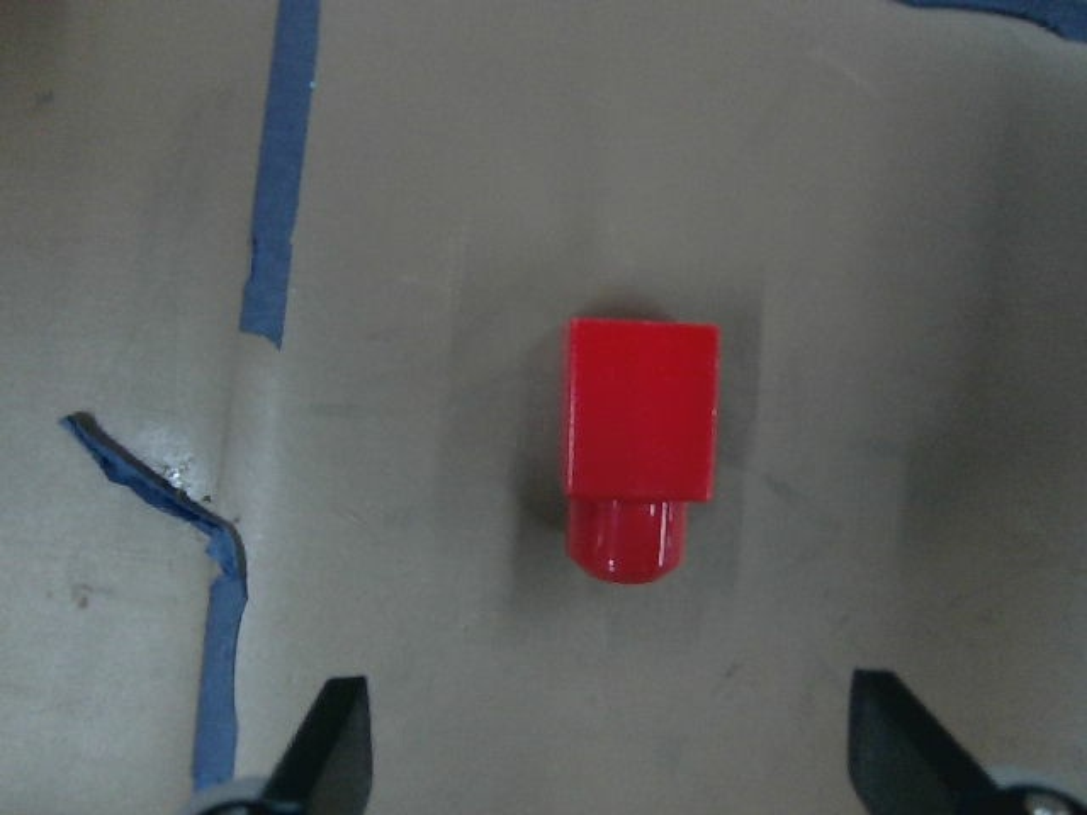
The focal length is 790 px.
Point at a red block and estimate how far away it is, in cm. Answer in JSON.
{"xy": [639, 425], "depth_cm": 16.3}
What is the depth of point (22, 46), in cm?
18.1
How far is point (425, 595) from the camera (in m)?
0.196
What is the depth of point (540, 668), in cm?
19.9
